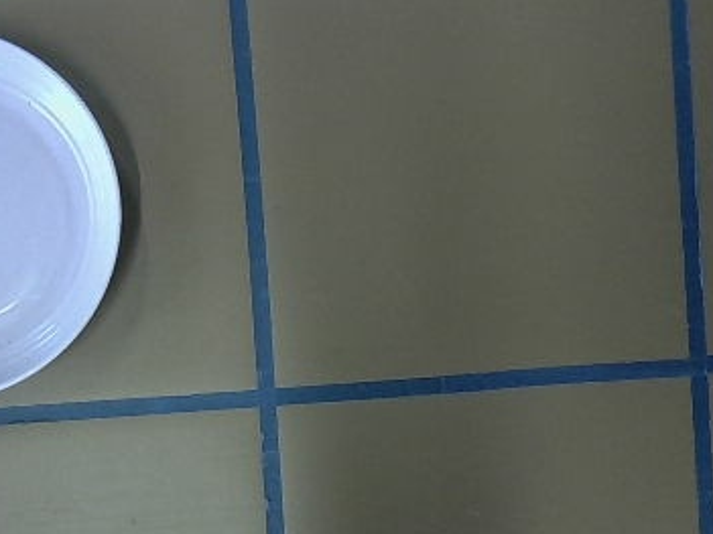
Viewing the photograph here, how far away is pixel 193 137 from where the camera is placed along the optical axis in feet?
1.71

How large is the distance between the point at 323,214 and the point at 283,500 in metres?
0.16

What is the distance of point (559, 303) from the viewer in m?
0.53

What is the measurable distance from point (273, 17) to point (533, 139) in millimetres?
159

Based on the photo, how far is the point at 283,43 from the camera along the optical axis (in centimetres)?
52.6

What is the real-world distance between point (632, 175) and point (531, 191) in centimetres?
5.7

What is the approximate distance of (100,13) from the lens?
51.9cm

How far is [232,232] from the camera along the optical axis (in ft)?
1.71

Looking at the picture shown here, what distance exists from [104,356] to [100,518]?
91 millimetres

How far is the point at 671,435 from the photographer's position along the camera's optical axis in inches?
21.01

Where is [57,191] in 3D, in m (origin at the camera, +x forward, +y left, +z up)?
(0.510, 0.165, 0.042)

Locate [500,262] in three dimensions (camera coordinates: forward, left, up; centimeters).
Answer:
(53.0, -7.9, 0.2)

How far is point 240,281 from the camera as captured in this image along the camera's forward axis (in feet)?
1.70

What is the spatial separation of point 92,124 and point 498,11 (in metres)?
0.23

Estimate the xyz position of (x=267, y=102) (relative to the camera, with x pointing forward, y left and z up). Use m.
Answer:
(0.524, 0.050, 0.091)

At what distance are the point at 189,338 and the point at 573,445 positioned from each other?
22.2cm

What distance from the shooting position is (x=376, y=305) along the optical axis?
1.720 ft

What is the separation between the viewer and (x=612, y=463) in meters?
0.53
